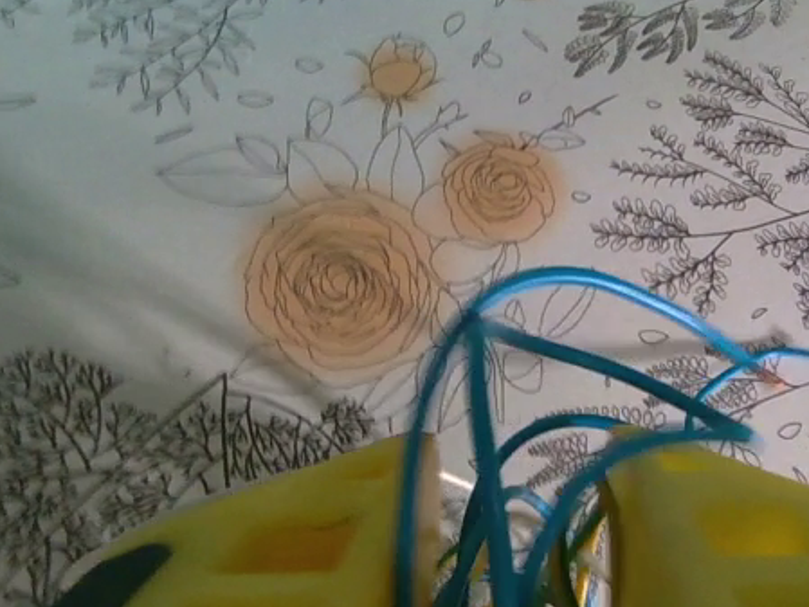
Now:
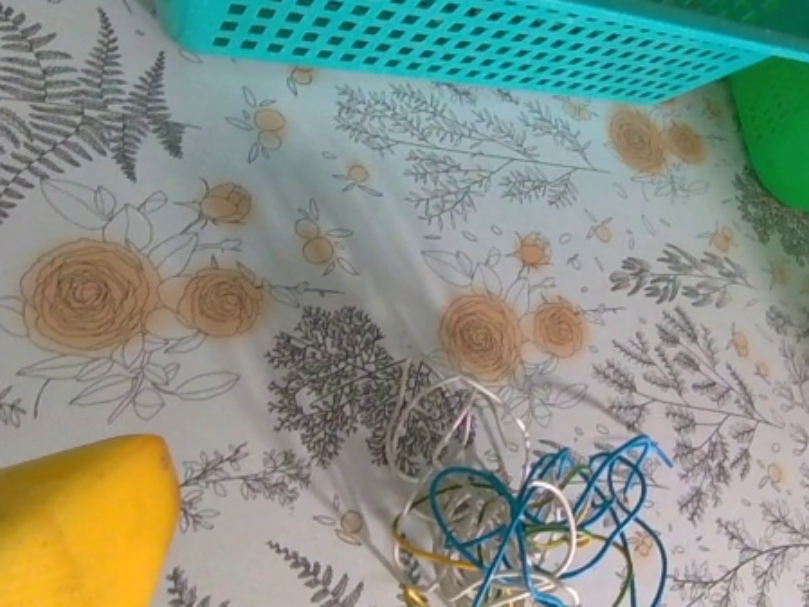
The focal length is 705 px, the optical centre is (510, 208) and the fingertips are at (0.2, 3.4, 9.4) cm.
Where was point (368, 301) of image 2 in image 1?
[61, 324]
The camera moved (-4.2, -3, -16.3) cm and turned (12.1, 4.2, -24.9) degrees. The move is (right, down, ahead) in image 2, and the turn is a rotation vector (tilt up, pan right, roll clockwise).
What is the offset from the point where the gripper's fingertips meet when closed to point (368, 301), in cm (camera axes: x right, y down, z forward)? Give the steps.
Same point in image 1: (61, 324)
Lens distortion: small
With the camera's turn undone = (61, 324) rotated by (-12.1, -4.2, 24.9) degrees = (-70, 256)
Shift in x = -70 - 368 = -438 px
Pixels from centre = -70 - 510 = -580 px
Depth = (focal length × move right - pixels from centre × move ahead) / shift = (705 × (-4.2) - (-580) × (-16.3)) / (-438) = (-2961 - 9454) / (-438) = -12415 / (-438) = 28.3 cm
Right of the camera = (x - centre x) × depth / focal length = (368 - 510) × 28.3 / 705 = -5.7 cm
Down from the camera = (y - centre y) × depth / focal length = (301 - 208) × 28.3 / 705 = 3.7 cm
From the fingertips = (right, down, depth) - fingertips = (-5.7, 3.7, 28.3) - (0.2, 3.4, 9.4) = (-5.9, 0.3, 18.9) cm
Would closing now pinch that exact spot? no
